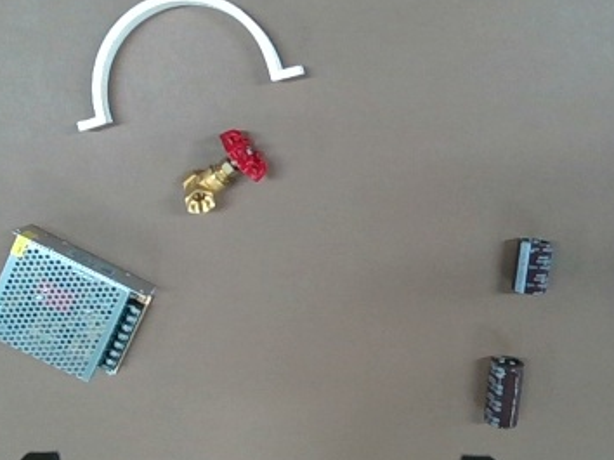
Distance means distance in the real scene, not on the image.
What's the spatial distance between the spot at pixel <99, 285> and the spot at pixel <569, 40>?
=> 18.3 inches.
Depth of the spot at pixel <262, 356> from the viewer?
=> 25.1 inches.
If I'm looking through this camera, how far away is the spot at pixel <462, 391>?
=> 25.3 inches.
